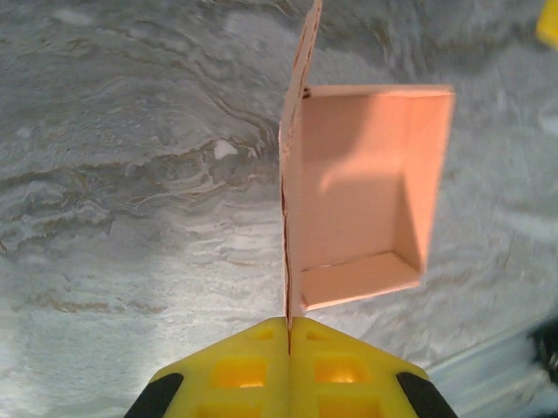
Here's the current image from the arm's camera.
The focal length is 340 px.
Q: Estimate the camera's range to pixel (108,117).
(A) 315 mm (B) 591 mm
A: A
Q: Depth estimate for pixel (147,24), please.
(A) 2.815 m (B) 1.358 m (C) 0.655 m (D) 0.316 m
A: D
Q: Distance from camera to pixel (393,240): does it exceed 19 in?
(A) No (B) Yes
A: A
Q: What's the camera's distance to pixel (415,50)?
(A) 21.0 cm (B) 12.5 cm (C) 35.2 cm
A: C
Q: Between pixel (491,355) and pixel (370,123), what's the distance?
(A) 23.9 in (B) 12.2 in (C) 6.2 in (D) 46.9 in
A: B
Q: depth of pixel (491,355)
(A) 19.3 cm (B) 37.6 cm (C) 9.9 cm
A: B
